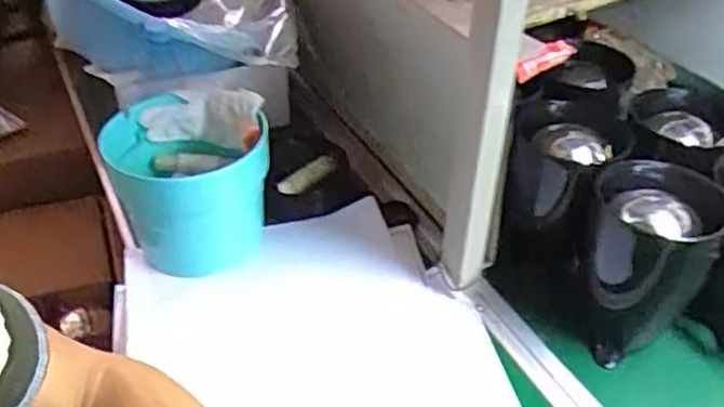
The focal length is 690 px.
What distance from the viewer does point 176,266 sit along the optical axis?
2.885 feet

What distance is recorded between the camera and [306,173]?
3.000 feet

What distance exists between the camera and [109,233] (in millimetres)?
1209

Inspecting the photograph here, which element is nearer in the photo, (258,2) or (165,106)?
(165,106)

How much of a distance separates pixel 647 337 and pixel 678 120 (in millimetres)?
262

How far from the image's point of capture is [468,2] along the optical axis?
742 mm

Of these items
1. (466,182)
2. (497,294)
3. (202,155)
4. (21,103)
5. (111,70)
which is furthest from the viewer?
(21,103)

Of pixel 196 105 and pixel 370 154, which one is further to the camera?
pixel 370 154

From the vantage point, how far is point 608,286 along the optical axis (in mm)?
758

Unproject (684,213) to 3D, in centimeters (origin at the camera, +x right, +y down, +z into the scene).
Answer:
(33.3, 1.1, 71.5)

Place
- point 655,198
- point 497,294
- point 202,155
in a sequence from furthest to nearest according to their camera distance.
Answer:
point 202,155
point 497,294
point 655,198

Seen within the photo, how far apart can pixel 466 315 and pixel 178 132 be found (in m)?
0.437

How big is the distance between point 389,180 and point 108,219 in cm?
53.9

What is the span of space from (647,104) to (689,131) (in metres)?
0.066

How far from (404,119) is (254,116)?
0.345m

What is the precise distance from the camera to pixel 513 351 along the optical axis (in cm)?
77.6

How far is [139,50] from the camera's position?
936 millimetres

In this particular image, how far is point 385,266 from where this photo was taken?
89.2cm

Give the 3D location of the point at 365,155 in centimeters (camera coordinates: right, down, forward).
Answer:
(0.6, -7.5, 108.2)

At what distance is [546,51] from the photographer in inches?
26.70

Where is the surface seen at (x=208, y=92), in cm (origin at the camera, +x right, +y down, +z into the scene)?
(-20.1, -14.4, 90.2)

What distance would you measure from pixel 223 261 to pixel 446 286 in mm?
285

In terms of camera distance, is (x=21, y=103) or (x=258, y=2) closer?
(x=258, y=2)
